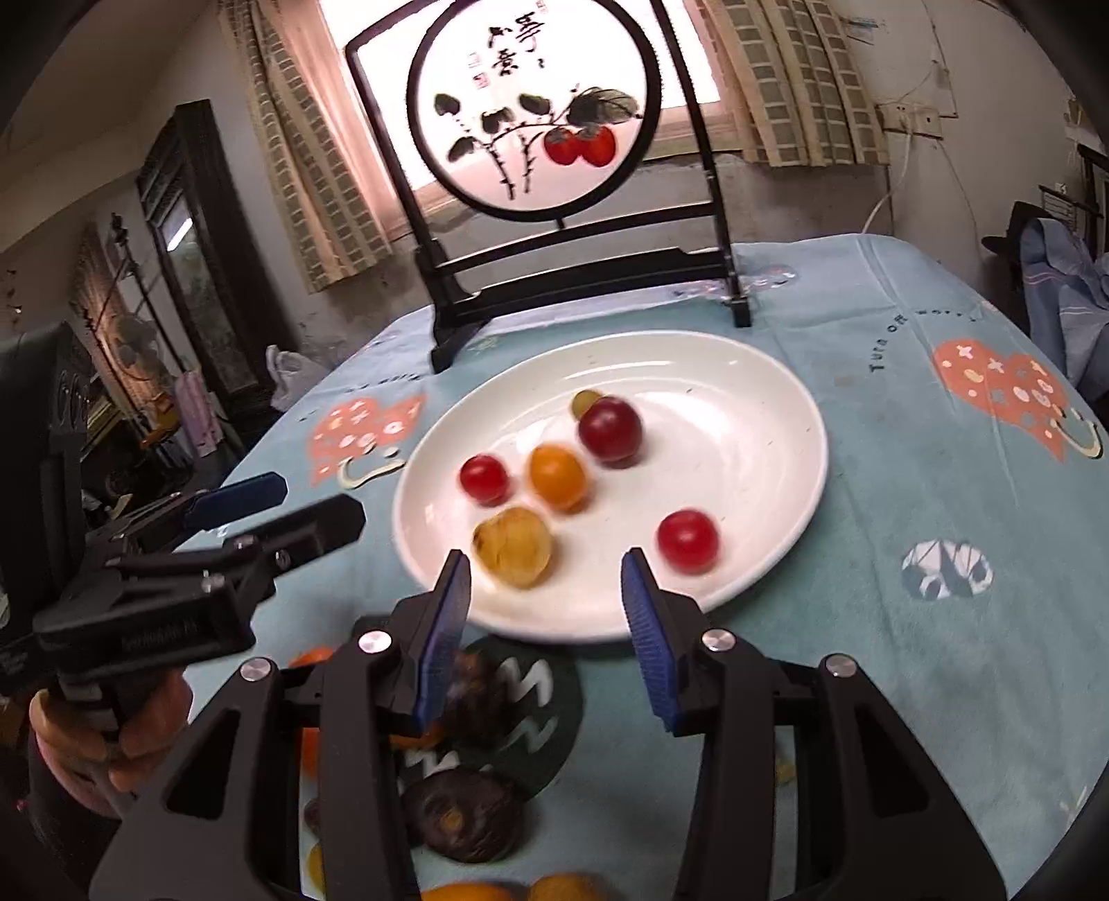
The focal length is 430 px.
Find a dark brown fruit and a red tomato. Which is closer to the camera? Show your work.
Dark brown fruit: pixel (468, 814), depth ≈ 11.2 cm
Red tomato: pixel (687, 536), depth ≈ 17.4 cm
Comparison: 11.2 < 17.4
Answer: dark brown fruit
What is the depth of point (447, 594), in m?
0.095
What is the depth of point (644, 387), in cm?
31.3
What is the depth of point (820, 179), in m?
0.691
